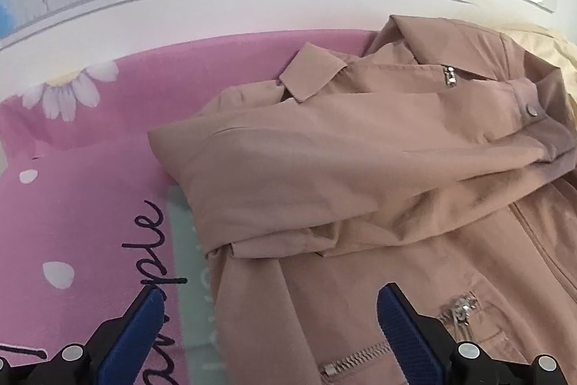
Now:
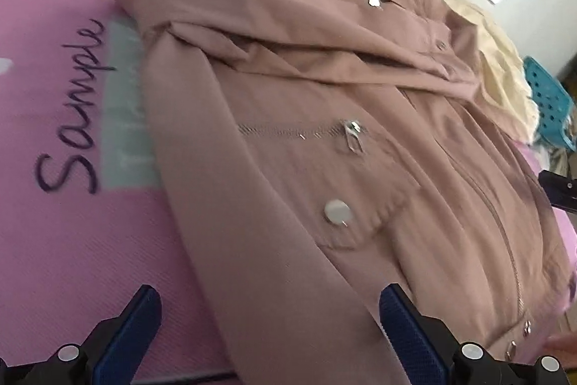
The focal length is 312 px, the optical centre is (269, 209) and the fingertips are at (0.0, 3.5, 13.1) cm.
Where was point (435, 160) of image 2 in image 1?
[550, 312]
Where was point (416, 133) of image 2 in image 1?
[529, 276]
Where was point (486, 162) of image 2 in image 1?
out of view
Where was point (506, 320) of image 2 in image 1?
out of view
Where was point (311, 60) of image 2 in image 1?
[406, 210]
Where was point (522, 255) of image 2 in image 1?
out of view
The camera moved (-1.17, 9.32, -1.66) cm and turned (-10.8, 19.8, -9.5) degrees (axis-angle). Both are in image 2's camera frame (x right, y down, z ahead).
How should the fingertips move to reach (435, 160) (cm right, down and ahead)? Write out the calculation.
Same point in image 1: (550, 312)
Lens distortion: too large to triangulate
Depth ≈ 20.2 cm
Right of the camera ≈ 12.0 cm
Down from the camera ≈ -3.5 cm
From the fingertips = (right, down, depth) − fingertips = (12.0, -3.5, 20.2) − (0.0, 3.5, 13.1) = (12.0, -7.0, 7.1) cm
If I closed now, would that point be between the fingertips? no
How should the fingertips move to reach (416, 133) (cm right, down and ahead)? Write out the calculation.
Same point in image 1: (529, 276)
Lens distortion: too large to triangulate
Depth ≈ 21.5 cm
Right of the camera ≈ 11.3 cm
Down from the camera ≈ -5.8 cm
From the fingertips = (right, down, depth) − fingertips = (11.3, -5.8, 21.5) − (0.0, 3.5, 13.1) = (11.3, -9.3, 8.4) cm
If I closed now, would that point be between the fingertips? no
